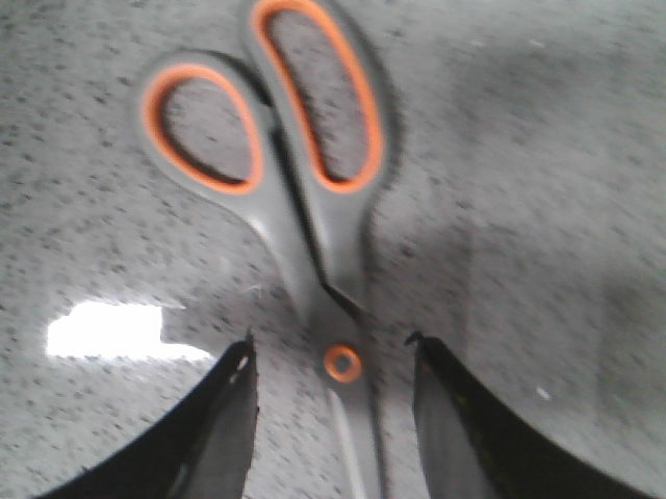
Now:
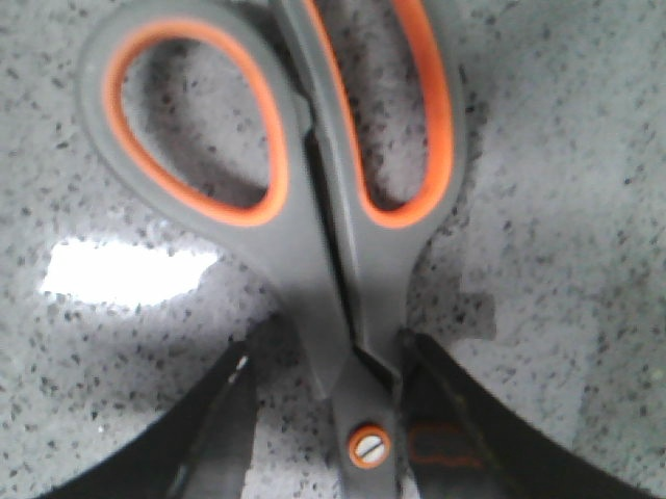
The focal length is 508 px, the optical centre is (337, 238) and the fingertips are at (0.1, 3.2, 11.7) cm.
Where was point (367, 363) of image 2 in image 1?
[335, 295]
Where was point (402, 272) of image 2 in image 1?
[355, 222]
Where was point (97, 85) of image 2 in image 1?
[139, 108]
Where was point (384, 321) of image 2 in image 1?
[344, 261]
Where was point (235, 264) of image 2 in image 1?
[234, 223]
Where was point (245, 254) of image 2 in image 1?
[240, 214]
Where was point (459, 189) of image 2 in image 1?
[389, 151]
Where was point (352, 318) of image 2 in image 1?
[318, 260]
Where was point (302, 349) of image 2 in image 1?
[288, 285]
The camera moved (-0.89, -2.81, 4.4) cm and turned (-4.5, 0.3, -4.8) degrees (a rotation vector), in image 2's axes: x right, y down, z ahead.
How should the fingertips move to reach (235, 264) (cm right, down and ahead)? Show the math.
In image 1: (234, 223)
Lens distortion: small
With the camera's turn undone = (234, 223) rotated by (4.5, -0.3, 4.8) degrees = (234, 174)
Shift in y = 174 - 264 = -90 px
Pixels from centre = 174 - 238 = -64 px
Depth = (focal length * move down - pixels from centre * move ahead) / shift = (508 * (-2.81) - (-64) * 4.4) / (-90) = (-1427.48 - (-281.6)) / (-90) = -1145.88 / (-90) = 12.7 cm
Right of the camera = (x - centre x) * depth / focal length = (235 - 337) * 12.7 / 508 = -2.5 cm
Down from the camera = (y - centre y) * depth / focal length = (264 - 238) * 12.7 / 508 = 0.7 cm
From the fingertips = (right, down, depth) - fingertips = (-2.5, 0.7, 12.7) - (0.1, 3.2, 11.7) = (-2.6, -2.5, 1.0) cm
Is that point where the fingertips would close? no
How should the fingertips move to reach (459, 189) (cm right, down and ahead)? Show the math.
In image 1: (389, 151)
Lens distortion: small
With the camera's turn undone = (389, 151) rotated by (4.5, -0.3, 4.8) degrees = (396, 114)
Shift in y = 114 - 189 = -75 px
Pixels from centre = 114 - 238 = -124 px
Depth = (focal length * move down - pixels from centre * move ahead) / shift = (508 * (-2.81) - (-124) * 4.4) / (-75) = (-1427.48 - (-545.6)) / (-75) = -881.88 / (-75) = 11.8 cm
Right of the camera = (x - centre x) * depth / focal length = (459 - 337) * 11.8 / 508 = 2.8 cm
Down from the camera = (y - centre y) * depth / focal length = (189 - 238) * 11.8 / 508 = -1.1 cm
From the fingertips = (right, down, depth) - fingertips = (2.8, -1.1, 11.8) - (0.1, 3.2, 11.7) = (2.7, -4.3, 0.1) cm
Is that point where the fingertips would close? no
